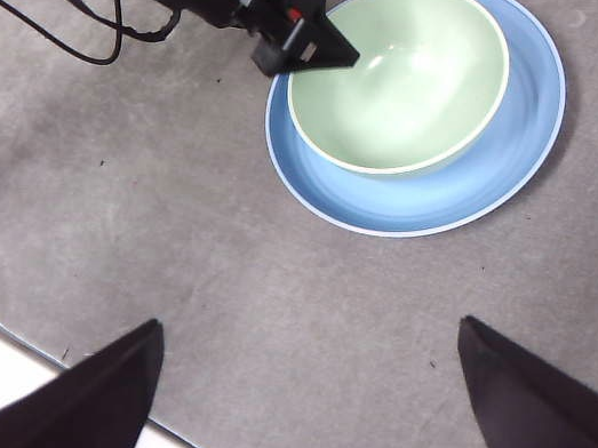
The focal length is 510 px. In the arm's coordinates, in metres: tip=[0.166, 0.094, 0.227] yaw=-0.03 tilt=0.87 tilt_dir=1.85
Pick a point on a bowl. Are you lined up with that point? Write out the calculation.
Bowl: pixel (398, 76)
Going straight down, the gripper lands at: (430, 406)
Error right in the picture ≈ -0.001 m
Error up in the picture ≈ 0.230 m
Picture right, in the arm's axes = (cos(yaw), sin(yaw)) = (cos(-0.03), sin(-0.03)) = (1.000, -0.030)
Picture up, in the arm's axes = (-sin(yaw), cos(yaw)) = (0.030, 1.000)
Move = error right × picture right + error up × picture up = -0.001 × (1.000, -0.030) + 0.230 × (0.030, 1.000) = (0.006, 0.230) m
Goal = tip + move = (0.166, 0.094) + (0.006, 0.230) = (0.172, 0.324) m
Distance to move = √(0.006² + 0.230²) = 0.230 m
Lined up (within 0.02 m)? 0.230 ≥ 0.02, so no
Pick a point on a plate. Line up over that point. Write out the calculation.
Plate: pixel (438, 196)
Going straight down, the gripper lands at: (430, 406)
Error right in the picture ≈ 0.019 m
Error up in the picture ≈ 0.130 m
Picture right, in the arm's axes = (cos(yaw), sin(yaw)) = (cos(-0.03), sin(-0.03)) = (1.000, -0.030)
Picture up, in the arm's axes = (-sin(yaw), cos(yaw)) = (0.030, 1.000)
Move = error right × picture right + error up × picture up = 0.019 × (1.000, -0.030) + 0.130 × (0.030, 1.000) = (0.023, 0.129) m
Goal = tip + move = (0.166, 0.094) + (0.023, 0.129) = (0.189, 0.223) m
Distance to move = √(0.023² + 0.129²) = 0.131 m
Lined up to begin with (within 0.02 m)? 0.131 ≥ 0.02, so no
